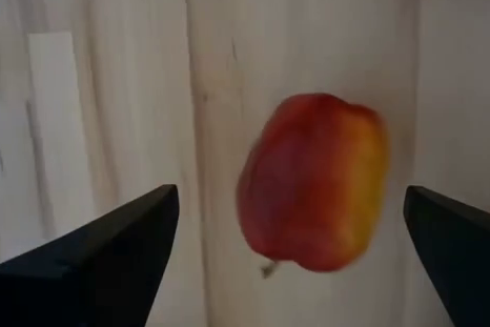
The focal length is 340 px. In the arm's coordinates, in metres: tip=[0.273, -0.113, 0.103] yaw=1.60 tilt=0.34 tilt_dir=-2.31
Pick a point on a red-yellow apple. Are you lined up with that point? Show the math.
Red-yellow apple: at (315, 184)
Spot straight below the gripper: (315, 173)
Gap right in the image ≈ 0.000 m
Gap up in the image ≈ -0.005 m
Image right, in the arm's axes = (cos(yaw), sin(yaw)) = (cos(1.60), sin(1.60)) = (-0.029, 1.000)
Image up, in the arm's axes = (-sin(yaw), cos(yaw)) = (-1.000, -0.029)
Move = gap right · image right + gap up · image up = 0.000 · (-0.029, 1.000) + (-0.005) · (-1.000, -0.029) = (0.005, 0.000) m
Target = tip + move = (0.273, -0.113) + (0.005, 0.000) = (0.278, -0.113) m
Length of the move = √(0.005² + 0.000²) = 0.005 m
Lined up (within 0.02 m)? 0.005 < 0.02, so yes
